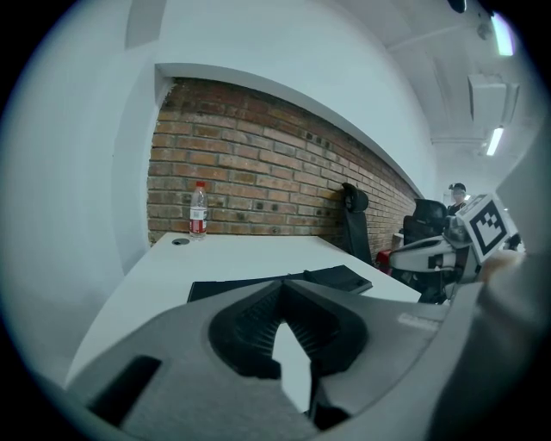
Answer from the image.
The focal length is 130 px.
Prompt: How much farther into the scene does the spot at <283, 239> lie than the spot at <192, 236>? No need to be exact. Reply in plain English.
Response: Subtracting the depth of the spot at <192, 236> from that of the spot at <283, 239> gives 8 inches.

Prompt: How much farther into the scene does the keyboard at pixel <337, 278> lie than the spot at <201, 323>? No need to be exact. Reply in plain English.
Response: Subtracting the depth of the spot at <201, 323> from that of the keyboard at pixel <337, 278> gives 11 inches.

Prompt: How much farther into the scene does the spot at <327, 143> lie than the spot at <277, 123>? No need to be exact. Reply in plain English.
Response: Subtracting the depth of the spot at <277, 123> from that of the spot at <327, 143> gives 5 inches.

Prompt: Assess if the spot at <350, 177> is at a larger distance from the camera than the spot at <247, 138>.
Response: Yes

